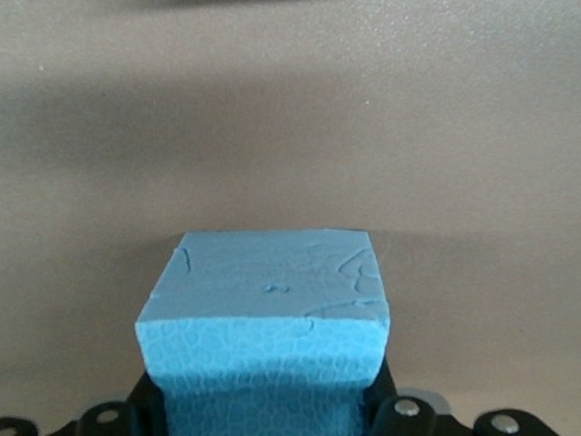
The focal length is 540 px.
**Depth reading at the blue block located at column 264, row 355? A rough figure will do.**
5 inches from the camera.

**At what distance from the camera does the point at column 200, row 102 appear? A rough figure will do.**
Roughly 6 inches from the viewpoint.

